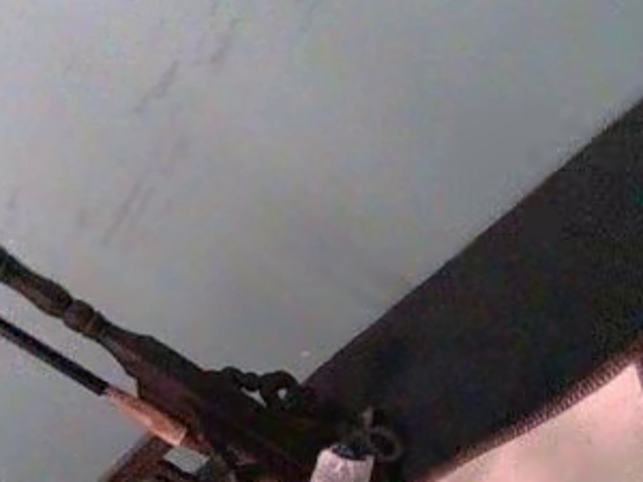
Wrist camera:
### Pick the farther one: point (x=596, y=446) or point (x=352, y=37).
point (x=352, y=37)

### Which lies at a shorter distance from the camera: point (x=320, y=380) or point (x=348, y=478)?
point (x=348, y=478)

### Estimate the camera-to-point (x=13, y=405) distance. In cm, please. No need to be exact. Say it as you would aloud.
sixty-four centimetres

